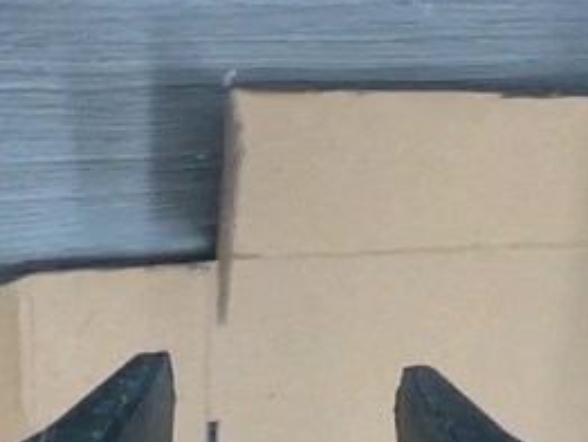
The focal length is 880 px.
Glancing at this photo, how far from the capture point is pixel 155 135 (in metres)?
0.295

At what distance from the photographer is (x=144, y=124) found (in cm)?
29.2

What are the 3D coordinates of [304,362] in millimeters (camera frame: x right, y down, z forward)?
(4, 54, 332)

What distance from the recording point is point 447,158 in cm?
33.3

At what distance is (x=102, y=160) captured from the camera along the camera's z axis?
289mm

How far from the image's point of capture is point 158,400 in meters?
0.134

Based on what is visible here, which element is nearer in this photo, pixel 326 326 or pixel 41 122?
pixel 41 122

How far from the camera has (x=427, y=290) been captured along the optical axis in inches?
13.57

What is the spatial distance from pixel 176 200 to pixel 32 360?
7.2cm

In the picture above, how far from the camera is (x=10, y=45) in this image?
272 millimetres

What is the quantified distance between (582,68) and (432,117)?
0.076 metres

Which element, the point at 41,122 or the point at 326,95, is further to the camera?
the point at 326,95

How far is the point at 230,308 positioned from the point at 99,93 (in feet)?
0.290

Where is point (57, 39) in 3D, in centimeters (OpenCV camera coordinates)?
(-7.4, -5.6, 27.7)

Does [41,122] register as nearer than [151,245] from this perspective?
Yes

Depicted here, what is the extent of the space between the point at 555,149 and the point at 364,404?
4.94 inches

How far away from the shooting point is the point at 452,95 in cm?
32.7

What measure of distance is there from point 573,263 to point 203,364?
0.529ft

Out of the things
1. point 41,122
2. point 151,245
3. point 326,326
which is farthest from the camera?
point 326,326

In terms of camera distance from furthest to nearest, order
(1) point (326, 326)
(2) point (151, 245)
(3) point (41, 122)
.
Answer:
(1) point (326, 326)
(2) point (151, 245)
(3) point (41, 122)

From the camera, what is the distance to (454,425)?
10.9 cm

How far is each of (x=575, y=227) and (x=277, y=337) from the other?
13.3 cm

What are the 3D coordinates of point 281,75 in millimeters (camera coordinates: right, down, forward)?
(-4, -50, 308)
